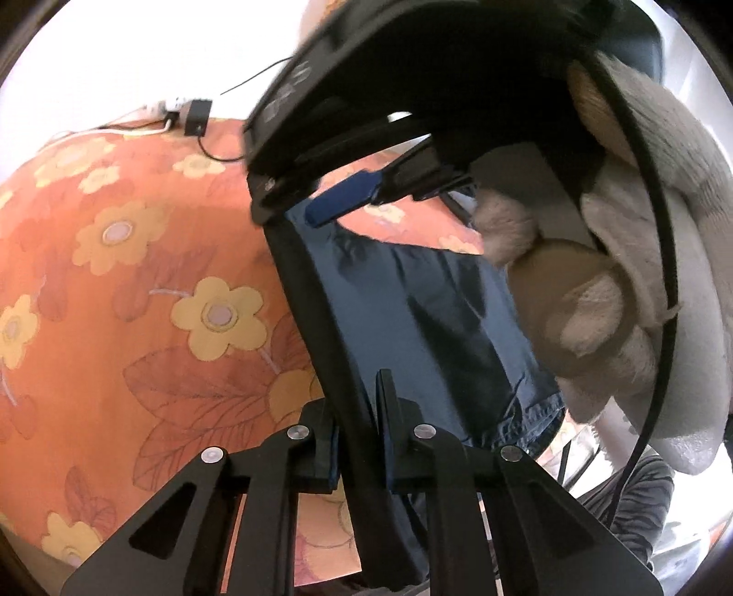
Weighing the point at 171,433 against the point at 172,294 for camera distance, the nearer is the point at 171,433.
The distance between the lens and the point at 513,374 is 21 cm.
From where the picture was taken, the point at 329,464 is about 7 cm away.
The point at 405,190 sits 14 cm from the camera.
The real-world distance between the point at 172,294 and the point at 513,374 is approximately 28 cm.
Along the camera's viewing axis, the point at 179,458 is 11 cm out.
The vector from the point at 171,433 to the point at 329,464 has a length of 11 cm.
In this image, the depth of the point at 401,174 is roughly 13 cm.
